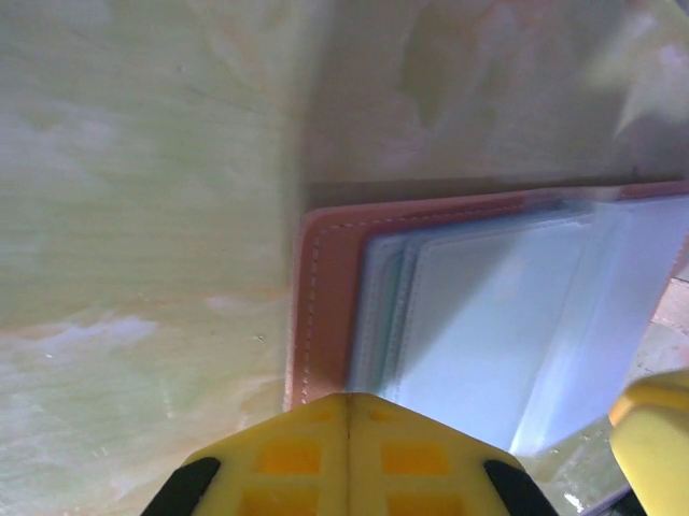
In three-dimensional space, how far apart are the spot at <192, 405> and the spot at <343, 332>? ~3.4 centimetres
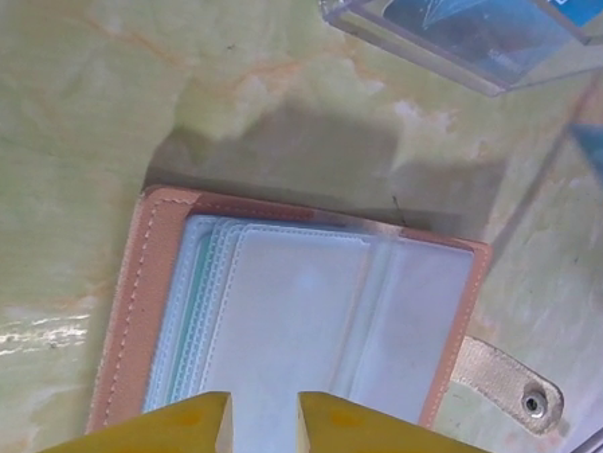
In three-dimensional space, how far apart are the spot at <517, 214> and the spot at <434, 382>? ~9.9 centimetres
